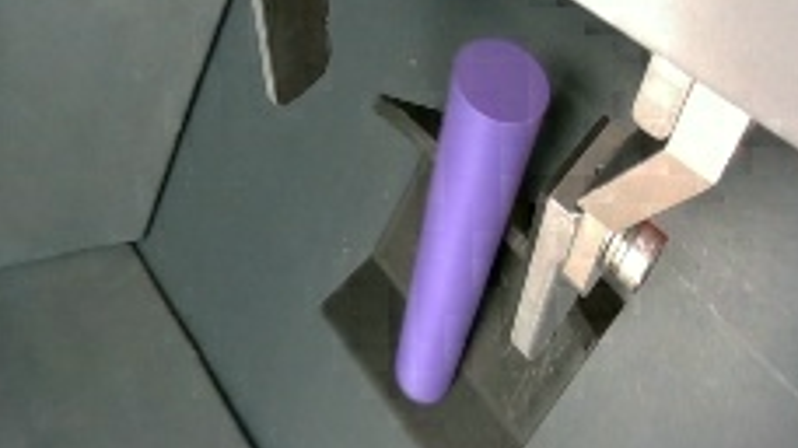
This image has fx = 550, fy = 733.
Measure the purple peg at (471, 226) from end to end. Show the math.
Real size ≈ 14.9 cm
Edges: (437, 401), (508, 44)
Apparent size = sqrt((508 - 437)^2 + (401 - 44)^2) = 364 px
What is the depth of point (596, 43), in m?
0.262
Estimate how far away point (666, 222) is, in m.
0.253
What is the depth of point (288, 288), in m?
0.374
